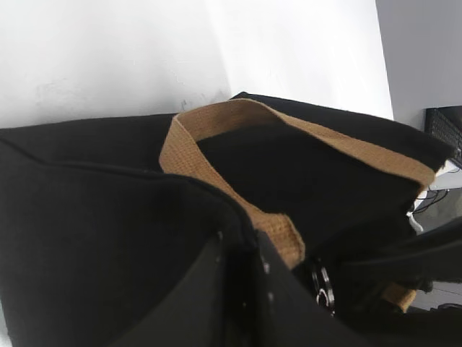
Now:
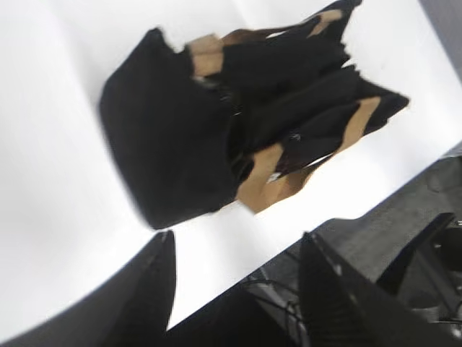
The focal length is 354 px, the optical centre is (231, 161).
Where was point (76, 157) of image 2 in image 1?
out of view
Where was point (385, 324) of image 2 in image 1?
on the gripper
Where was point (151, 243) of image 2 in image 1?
on the gripper
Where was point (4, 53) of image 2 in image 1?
out of view
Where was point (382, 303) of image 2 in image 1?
on the gripper
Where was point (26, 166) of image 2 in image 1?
out of view
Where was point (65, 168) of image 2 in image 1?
out of view
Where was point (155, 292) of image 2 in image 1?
on the gripper
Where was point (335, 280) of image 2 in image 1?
on the gripper
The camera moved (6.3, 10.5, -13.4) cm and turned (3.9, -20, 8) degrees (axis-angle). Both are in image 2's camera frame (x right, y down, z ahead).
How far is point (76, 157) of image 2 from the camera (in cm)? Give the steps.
In image 1: out of view, so can't triangulate
Estimated depth ≈ 33.5 cm
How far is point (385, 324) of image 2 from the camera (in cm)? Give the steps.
In image 1: it moves with the camera, so can't triangulate
Estimated depth ≈ 7.2 cm
